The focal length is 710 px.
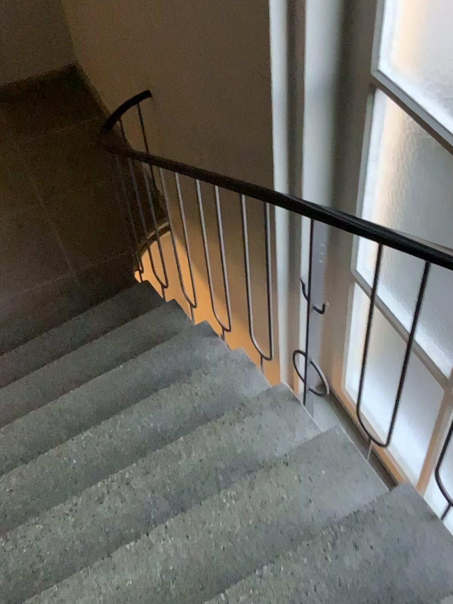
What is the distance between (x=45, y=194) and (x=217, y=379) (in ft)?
7.86

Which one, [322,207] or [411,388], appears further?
[411,388]

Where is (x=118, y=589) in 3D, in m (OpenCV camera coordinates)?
(-0.30, 0.79, 1.95)

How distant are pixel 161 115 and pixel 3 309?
1417mm

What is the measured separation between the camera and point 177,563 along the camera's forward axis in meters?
1.99

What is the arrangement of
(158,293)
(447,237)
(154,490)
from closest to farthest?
1. (447,237)
2. (154,490)
3. (158,293)

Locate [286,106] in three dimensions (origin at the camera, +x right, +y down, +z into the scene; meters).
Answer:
(0.19, -0.63, 2.28)

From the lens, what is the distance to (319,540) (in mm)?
1906

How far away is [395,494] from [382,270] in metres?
0.87

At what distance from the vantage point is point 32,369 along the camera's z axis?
338cm

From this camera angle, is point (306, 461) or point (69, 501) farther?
point (69, 501)

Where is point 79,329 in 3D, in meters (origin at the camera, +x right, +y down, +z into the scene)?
(-0.76, 0.14, 3.63)

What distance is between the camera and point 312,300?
2.96m

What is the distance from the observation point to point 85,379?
3.14 m

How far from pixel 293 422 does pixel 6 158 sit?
3399 millimetres

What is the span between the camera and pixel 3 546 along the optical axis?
2.28 metres

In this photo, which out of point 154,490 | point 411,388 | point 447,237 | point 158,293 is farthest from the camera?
point 158,293

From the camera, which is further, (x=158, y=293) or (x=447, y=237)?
(x=158, y=293)

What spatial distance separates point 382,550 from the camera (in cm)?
182

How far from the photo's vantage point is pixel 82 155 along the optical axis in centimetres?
489

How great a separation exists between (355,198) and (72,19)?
10.1ft

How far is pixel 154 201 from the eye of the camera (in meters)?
3.64

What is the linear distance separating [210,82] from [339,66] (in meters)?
0.70
